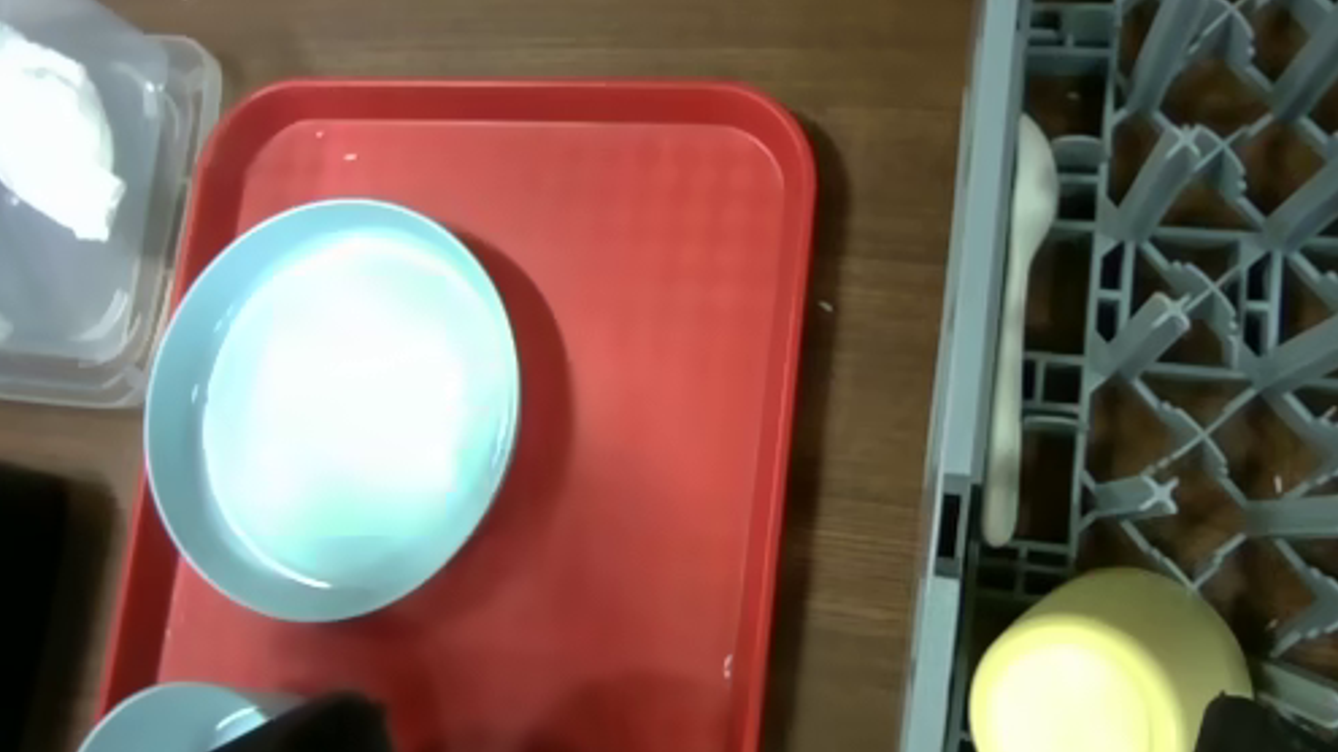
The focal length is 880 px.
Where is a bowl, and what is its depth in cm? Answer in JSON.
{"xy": [333, 412], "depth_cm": 39.4}
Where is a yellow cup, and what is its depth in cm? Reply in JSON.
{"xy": [1106, 669], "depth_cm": 22.9}
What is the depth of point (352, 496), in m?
0.388
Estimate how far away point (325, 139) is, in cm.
41.7
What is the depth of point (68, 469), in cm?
42.5
